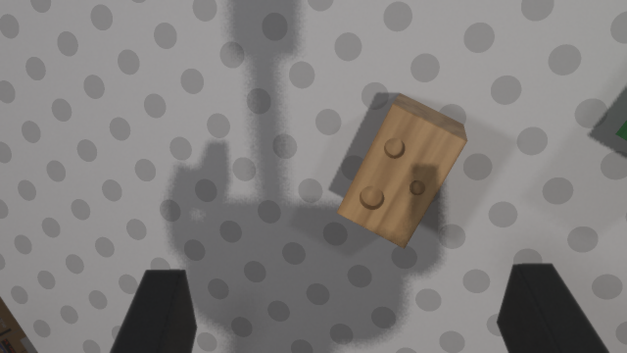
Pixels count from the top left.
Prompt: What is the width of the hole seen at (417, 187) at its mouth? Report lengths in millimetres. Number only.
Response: 8

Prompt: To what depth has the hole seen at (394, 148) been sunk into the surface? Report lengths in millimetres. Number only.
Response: 7

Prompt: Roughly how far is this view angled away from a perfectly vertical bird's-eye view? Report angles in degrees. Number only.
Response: 20

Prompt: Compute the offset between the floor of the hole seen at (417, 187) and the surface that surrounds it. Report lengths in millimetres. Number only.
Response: 3

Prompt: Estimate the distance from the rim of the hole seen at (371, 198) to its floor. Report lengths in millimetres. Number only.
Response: 7

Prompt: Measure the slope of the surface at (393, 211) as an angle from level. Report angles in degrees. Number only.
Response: 0

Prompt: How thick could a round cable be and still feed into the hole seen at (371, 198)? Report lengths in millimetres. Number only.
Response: 13

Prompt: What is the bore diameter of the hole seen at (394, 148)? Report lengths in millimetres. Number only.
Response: 11

